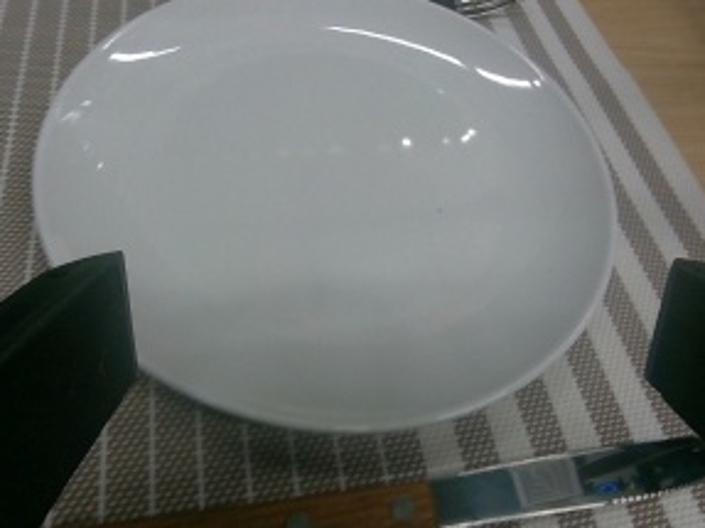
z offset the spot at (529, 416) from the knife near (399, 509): 28 mm
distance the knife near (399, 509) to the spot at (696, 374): 85 mm
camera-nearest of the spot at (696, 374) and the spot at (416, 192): the spot at (696, 374)
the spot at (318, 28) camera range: 236 mm
